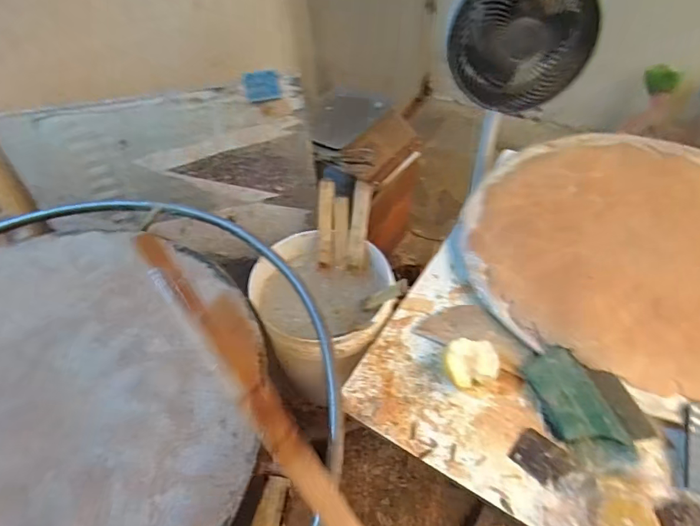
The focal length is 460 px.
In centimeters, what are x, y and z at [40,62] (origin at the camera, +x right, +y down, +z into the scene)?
(-63.7, -41.2, 93.8)

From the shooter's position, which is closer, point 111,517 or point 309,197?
point 111,517

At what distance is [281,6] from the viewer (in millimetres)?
1477

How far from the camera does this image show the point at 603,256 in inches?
33.23

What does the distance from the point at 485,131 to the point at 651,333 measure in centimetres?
66.9

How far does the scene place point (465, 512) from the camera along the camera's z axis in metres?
1.214

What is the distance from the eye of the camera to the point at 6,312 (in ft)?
2.168

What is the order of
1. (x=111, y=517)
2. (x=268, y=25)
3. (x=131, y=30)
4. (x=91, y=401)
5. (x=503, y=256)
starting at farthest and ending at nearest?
1. (x=268, y=25)
2. (x=131, y=30)
3. (x=503, y=256)
4. (x=91, y=401)
5. (x=111, y=517)

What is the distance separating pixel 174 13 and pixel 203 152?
0.436m

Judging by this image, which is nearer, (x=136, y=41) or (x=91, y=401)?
(x=91, y=401)

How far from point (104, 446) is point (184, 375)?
0.372 ft

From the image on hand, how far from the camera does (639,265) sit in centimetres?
82.4

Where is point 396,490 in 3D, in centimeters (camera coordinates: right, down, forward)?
(10.5, 51.7, 103.4)

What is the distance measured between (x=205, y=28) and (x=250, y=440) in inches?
44.56

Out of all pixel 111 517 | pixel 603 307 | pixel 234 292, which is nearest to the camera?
pixel 111 517

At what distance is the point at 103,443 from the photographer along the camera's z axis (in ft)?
1.747

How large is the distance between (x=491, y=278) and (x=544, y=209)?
198 mm

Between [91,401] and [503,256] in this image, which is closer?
[91,401]

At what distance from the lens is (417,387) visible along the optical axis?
76.2 cm

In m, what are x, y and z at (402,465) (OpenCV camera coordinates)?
(0.125, 0.480, 1.079)

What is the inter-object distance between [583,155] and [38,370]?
1.106 meters

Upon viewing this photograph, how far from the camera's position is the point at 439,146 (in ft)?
7.622

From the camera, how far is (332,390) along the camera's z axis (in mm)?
595
